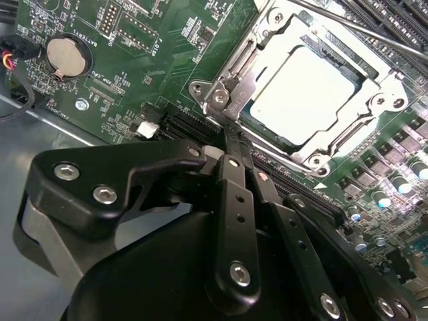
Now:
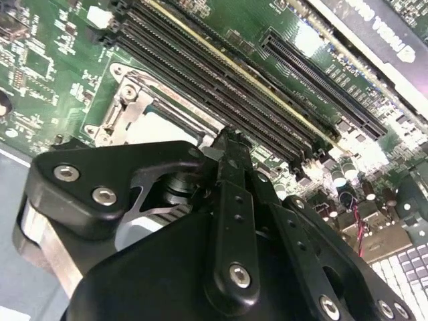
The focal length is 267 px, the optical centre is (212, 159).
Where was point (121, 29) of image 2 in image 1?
out of view
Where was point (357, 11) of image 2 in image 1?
out of view
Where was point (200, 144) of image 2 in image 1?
[357, 92]
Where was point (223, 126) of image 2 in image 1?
[386, 66]
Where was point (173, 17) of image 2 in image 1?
out of view
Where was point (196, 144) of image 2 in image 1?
[352, 92]
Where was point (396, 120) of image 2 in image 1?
out of view
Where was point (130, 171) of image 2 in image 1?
on the gripper
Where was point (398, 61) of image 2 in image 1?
out of view
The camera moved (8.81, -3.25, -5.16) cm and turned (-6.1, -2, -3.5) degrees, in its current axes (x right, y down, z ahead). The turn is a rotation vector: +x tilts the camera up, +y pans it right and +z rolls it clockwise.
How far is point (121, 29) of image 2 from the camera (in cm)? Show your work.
In image 1: out of view, so can't triangulate
Depth ≈ 13.9 cm
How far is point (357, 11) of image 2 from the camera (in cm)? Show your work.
In image 1: out of view, so can't triangulate
Depth ≈ 6.7 cm
